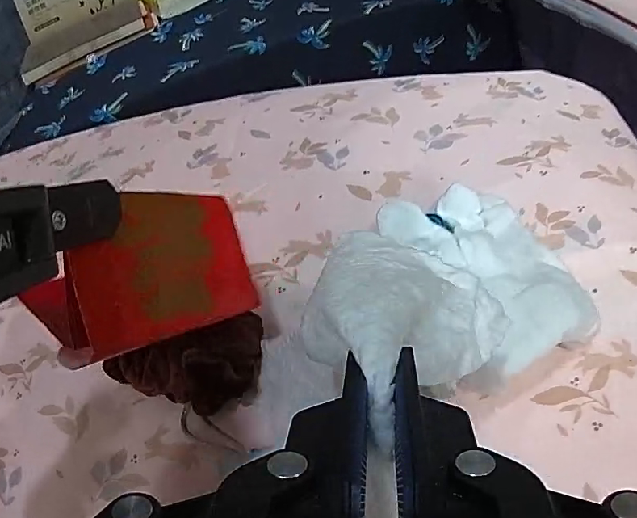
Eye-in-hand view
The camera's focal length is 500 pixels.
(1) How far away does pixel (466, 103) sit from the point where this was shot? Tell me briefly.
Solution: 34.2 cm from the camera.
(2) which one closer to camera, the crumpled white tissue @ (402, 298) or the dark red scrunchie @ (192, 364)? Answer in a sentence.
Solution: The crumpled white tissue is nearer the lens.
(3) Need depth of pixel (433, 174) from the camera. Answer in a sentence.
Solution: That's 29.6 cm.
